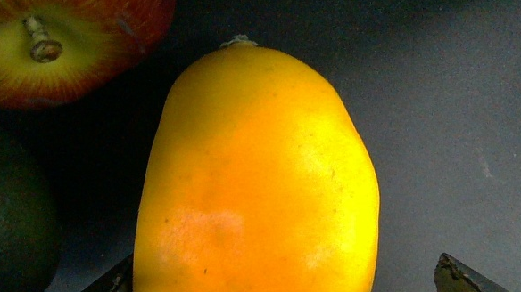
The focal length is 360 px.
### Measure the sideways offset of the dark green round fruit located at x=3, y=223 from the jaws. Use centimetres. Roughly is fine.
left by 7cm

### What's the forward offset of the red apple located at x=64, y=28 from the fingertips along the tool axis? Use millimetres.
approximately 12mm

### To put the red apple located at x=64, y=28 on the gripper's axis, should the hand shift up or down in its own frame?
up

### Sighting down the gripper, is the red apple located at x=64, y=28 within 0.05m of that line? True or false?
false

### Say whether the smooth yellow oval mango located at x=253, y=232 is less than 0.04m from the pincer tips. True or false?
true

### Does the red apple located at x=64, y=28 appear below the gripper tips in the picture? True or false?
false

